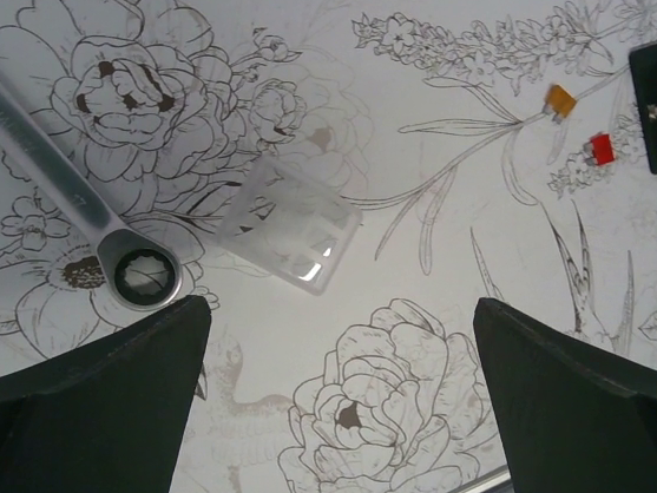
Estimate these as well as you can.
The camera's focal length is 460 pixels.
Operator: What's the distance to the point at x=536, y=24 from the camera position? Use a full sentence.
Robot: The distance from the camera to the point at x=536, y=24 is 0.278 meters.
Operator: camera to the point at x=572, y=230 distance pls
Use a full sentence.
Robot: The image puts the point at x=572, y=230 at a depth of 0.296 meters.
Operator: How much distance separates the camera from the point at x=442, y=333? Use a full sentence.
Robot: Looking through the camera, the point at x=442, y=333 is about 0.273 meters away.
Operator: Estimate the distance between the camera and the point at x=195, y=217. Use a full sentence.
Robot: The camera is separated from the point at x=195, y=217 by 0.229 meters.
Operator: distance camera the point at x=63, y=451
Use a full sentence.
Robot: The point at x=63, y=451 is at a depth of 0.076 meters.
Operator: Is the point at x=564, y=287 nearer than 0.43 meters to the camera or not?
Robot: Yes.
Operator: need distance the point at x=63, y=451 to the point at x=572, y=230
Use a full sentence.
Robot: The actual distance between the point at x=63, y=451 and the point at x=572, y=230 is close to 0.304 meters.
